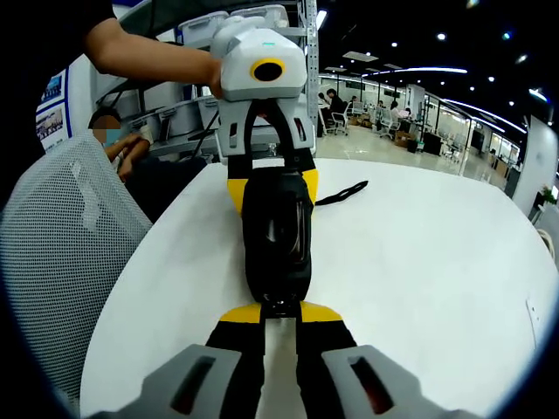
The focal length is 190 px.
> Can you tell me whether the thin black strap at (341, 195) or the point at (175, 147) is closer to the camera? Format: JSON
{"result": "thin black strap at (341, 195)"}
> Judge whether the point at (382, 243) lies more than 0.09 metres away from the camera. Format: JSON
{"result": true}
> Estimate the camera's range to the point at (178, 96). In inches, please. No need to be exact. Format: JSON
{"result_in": 66}
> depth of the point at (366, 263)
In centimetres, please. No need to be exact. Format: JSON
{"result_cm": 17}
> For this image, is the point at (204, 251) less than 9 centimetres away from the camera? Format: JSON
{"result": false}
